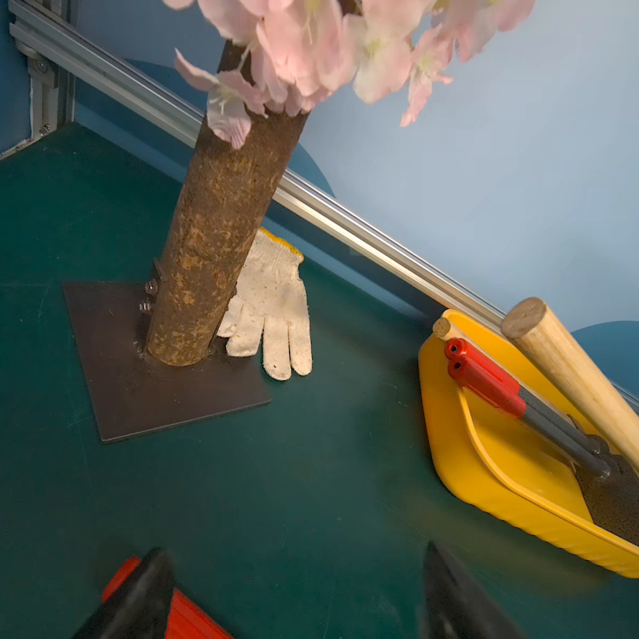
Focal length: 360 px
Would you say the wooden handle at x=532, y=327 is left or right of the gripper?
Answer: Right
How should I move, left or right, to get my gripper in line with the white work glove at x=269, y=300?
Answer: Left
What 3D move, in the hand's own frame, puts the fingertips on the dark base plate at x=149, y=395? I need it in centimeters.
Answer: Left: 11.1 cm, down: 6.5 cm and forward: 16.3 cm
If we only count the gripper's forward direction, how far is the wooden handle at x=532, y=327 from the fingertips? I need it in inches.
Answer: 7.6 in
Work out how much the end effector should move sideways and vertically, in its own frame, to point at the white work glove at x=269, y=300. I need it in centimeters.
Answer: Left: 3.0 cm and down: 4.9 cm
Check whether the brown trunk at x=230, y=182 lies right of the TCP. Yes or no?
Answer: No
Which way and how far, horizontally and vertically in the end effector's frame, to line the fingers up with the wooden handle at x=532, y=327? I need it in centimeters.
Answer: Right: 18.4 cm and down: 2.5 cm
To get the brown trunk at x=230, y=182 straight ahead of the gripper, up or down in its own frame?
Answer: Up
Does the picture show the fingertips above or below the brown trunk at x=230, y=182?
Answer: Below
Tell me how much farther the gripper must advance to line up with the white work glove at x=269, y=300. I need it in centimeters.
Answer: 31.4 cm
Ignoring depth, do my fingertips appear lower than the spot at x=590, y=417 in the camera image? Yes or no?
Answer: Yes
